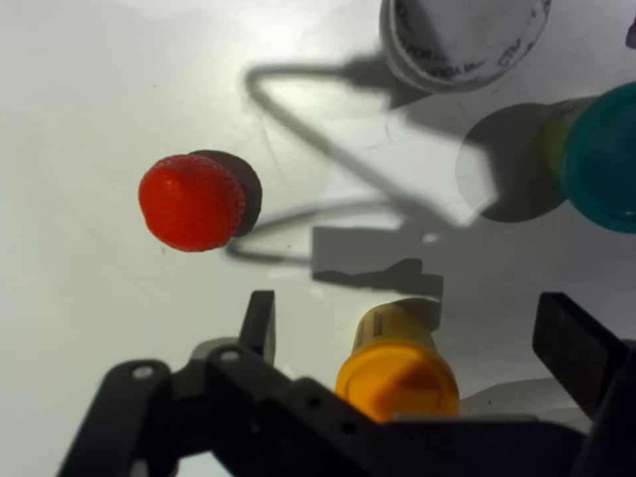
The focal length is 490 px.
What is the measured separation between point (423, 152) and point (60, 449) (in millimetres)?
284

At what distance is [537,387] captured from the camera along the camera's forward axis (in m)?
0.249

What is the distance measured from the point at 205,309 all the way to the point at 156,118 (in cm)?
10.1

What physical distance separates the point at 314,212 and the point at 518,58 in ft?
0.405

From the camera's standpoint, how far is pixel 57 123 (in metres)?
0.239

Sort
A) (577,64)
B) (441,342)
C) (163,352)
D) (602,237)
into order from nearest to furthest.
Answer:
(577,64), (602,237), (441,342), (163,352)

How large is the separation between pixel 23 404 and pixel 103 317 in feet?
0.290

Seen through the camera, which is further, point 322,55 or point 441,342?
point 441,342

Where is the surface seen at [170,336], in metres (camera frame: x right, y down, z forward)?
(-0.082, 0.055, 0.269)

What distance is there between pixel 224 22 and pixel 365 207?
104 millimetres

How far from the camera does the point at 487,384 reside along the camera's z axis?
25.3cm

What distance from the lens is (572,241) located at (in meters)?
0.225

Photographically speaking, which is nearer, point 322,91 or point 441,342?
point 322,91

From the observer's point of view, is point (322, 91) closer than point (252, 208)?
Yes

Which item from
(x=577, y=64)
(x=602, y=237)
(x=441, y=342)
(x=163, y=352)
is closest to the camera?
(x=577, y=64)

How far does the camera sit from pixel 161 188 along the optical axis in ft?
0.638

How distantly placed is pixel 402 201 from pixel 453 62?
104 mm

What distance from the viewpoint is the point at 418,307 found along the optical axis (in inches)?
9.65

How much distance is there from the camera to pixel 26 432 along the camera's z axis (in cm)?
30.5

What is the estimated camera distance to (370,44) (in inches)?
8.29

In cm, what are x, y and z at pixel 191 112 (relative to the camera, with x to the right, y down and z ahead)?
(-6.0, -5.9, 22.9)

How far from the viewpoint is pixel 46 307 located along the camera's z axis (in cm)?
27.4

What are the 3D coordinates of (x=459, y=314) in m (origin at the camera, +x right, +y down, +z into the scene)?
(0.071, 0.038, 0.243)
